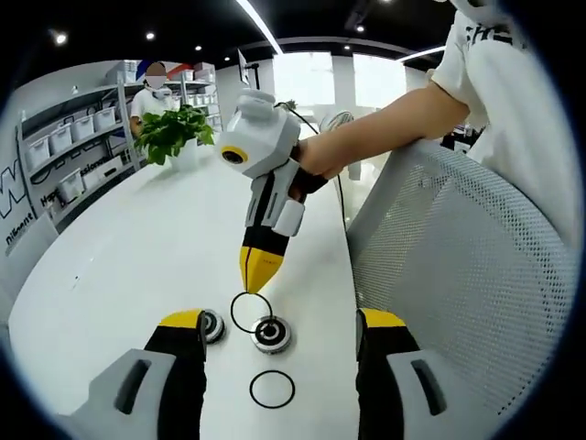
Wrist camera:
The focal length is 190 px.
(1) Would you say the point at (178,283) sits under 20 inches away from the camera?
A: No
B: Yes
Solution: B
(2) Is distance camera to the point at (226,355) smaller than 3 inches?
A: No
B: Yes
Solution: A
(3) Of the point at (326,259) and the point at (432,258), which has the smaller depth?
A: the point at (326,259)
B: the point at (432,258)
Solution: B
(4) What is the distance between the camera and the point at (277,371)?
A: 48.9 inches
B: 24.2 inches
C: 6.0 inches
D: 12.0 inches
Solution: C
(5) How far away does the point at (142,232) sit from the point where this was shot?
A: 14.5 inches
B: 6.8 inches
C: 31.0 inches
D: 66.3 inches
Solution: A
(6) What distance separates the point at (277,72) from the camera?
A: 79.4 inches
B: 748.6 inches
C: 354.4 inches
D: 167.7 inches
Solution: D
(7) Find the real distance, not the image one, between the point at (277,72) and the point at (277,371).
A: 56.4 inches
B: 115.9 inches
C: 238.2 inches
Solution: C
(8) Compute the norm of the vector from the point at (178,283) to the point at (226,355).
A: 5.5 inches
B: 10.1 inches
C: 18.6 inches
Solution: A
